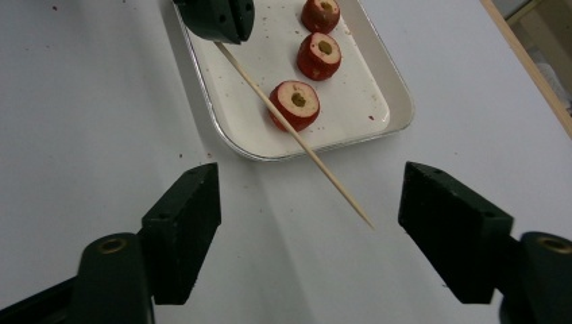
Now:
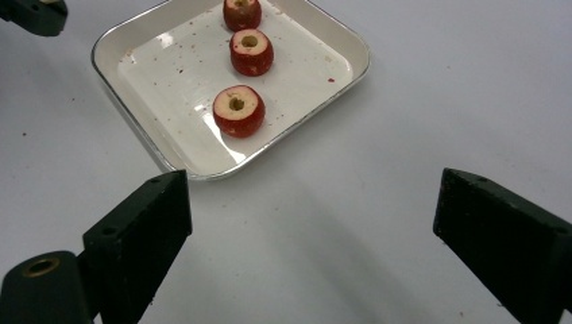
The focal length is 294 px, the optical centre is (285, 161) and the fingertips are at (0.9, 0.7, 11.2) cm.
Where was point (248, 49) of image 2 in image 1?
[322, 54]
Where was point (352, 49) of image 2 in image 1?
[399, 101]
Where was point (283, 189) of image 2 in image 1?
[303, 195]
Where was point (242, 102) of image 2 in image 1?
[303, 100]
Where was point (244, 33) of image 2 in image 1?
[323, 37]
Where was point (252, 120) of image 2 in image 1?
[306, 122]
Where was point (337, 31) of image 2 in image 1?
[393, 79]
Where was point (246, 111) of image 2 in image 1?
[305, 111]
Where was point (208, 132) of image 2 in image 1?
[253, 110]
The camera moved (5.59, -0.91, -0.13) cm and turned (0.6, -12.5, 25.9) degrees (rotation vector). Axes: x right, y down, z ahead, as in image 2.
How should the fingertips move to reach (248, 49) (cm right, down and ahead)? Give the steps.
In image 1: (322, 54)
Lens distortion: small
Without the rotation = (322, 54) rotated by (-0.6, 12.5, -25.9) degrees = (335, 34)
Parallax in x = 335 - 248 = 87 px
Pixels from centre = 335 - 285 = 50 px
Depth = (focal length · move right - pixels from centre · move ahead) / parallax = (294 · 5.59 - 50 · (-0.13)) / 87 = (1643.46 - (-6.5)) / 87 = 1649.96 / 87 = 19.0 cm
Right of the camera = (x - centre x) · depth / focal length = (248 - 285) · 19.0 / 294 = -2.4 cm
Down from the camera = (y - centre y) · depth / focal length = (49 - 161) · 19.0 / 294 = -7.2 cm
Offset = (right, down, depth) - fingertips = (-2.4, -7.2, 19.0) - (0.9, 0.7, 11.2) = (-3.3, -7.9, 7.8) cm
Between the fingers? no
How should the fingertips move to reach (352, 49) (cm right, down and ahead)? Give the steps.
In image 1: (399, 101)
Lens distortion: small
Without the rotation = (399, 101) rotated by (-0.6, 12.5, -25.9) degrees = (435, 35)
Parallax in x = 435 - 352 = 83 px
Pixels from centre = 435 - 285 = 150 px
Depth = (focal length · move right - pixels from centre · move ahead) / parallax = (294 · 5.59 - 150 · (-0.13)) / 83 = (1643.46 - (-19.5)) / 83 = 1662.96 / 83 = 20.0 cm
Right of the camera = (x - centre x) · depth / focal length = (352 - 285) · 20.0 / 294 = 4.6 cm
Down from the camera = (y - centre y) · depth / focal length = (49 - 161) · 20.0 / 294 = -7.6 cm
Offset = (right, down, depth) - fingertips = (4.6, -7.6, 20.0) - (0.9, 0.7, 11.2) = (3.7, -8.3, 8.8) cm
Between the fingers? no
